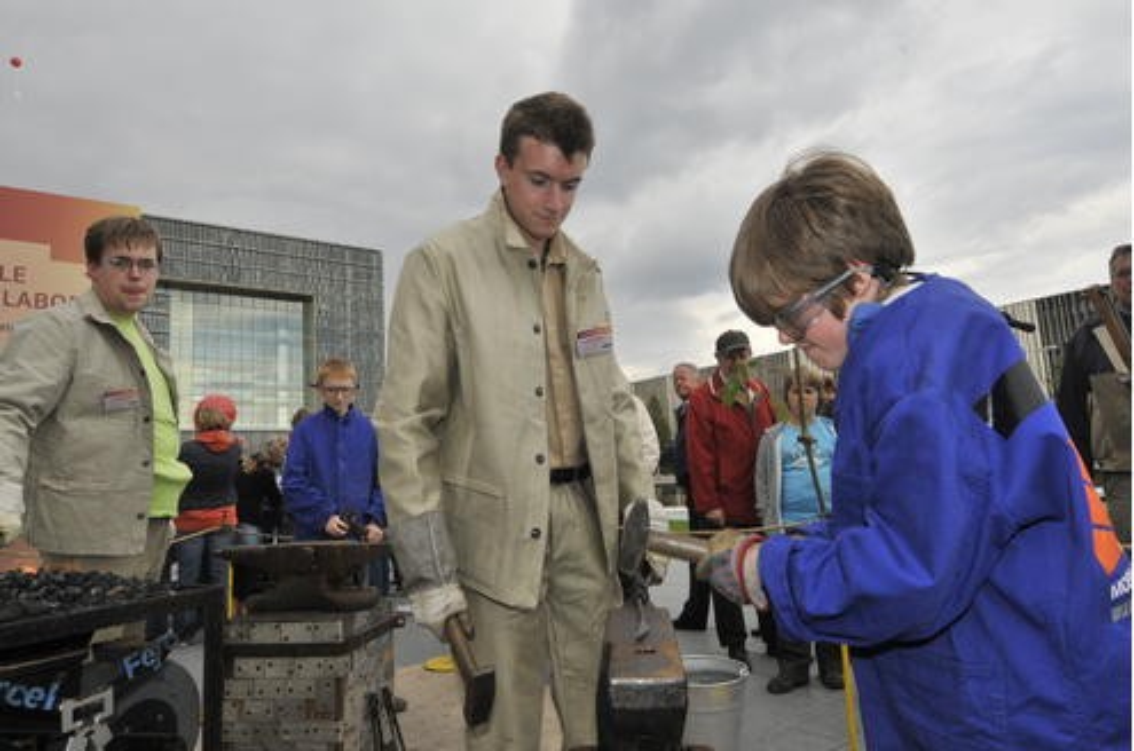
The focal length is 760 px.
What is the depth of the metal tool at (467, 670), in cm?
164.0
